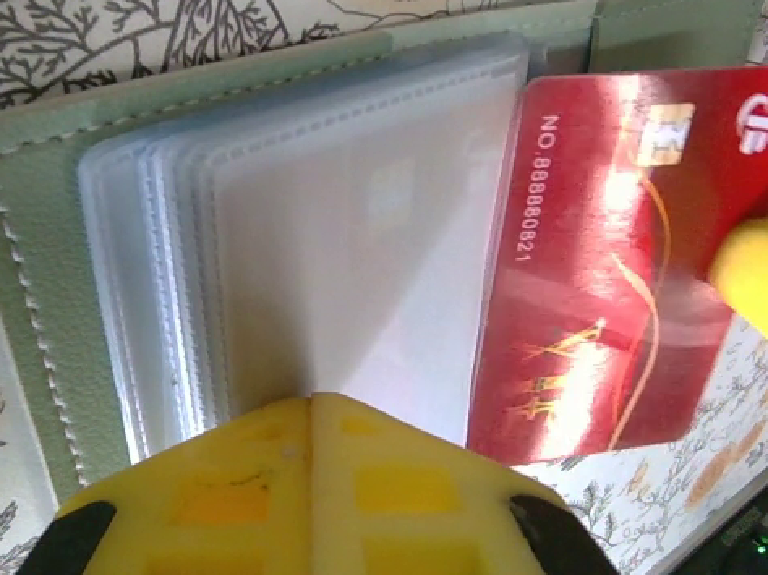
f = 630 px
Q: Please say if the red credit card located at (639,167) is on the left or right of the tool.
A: Right.
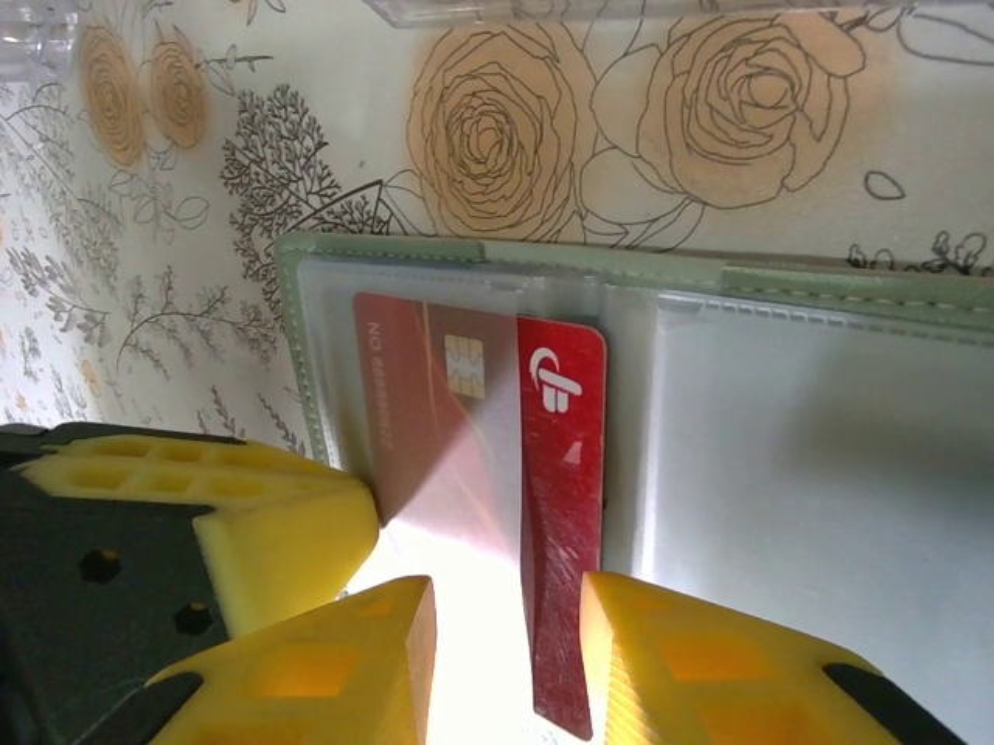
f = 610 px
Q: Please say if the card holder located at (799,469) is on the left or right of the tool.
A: Right.
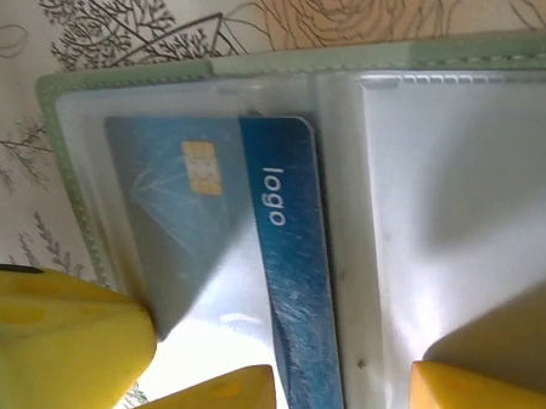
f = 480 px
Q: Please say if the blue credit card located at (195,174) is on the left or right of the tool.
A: Left.
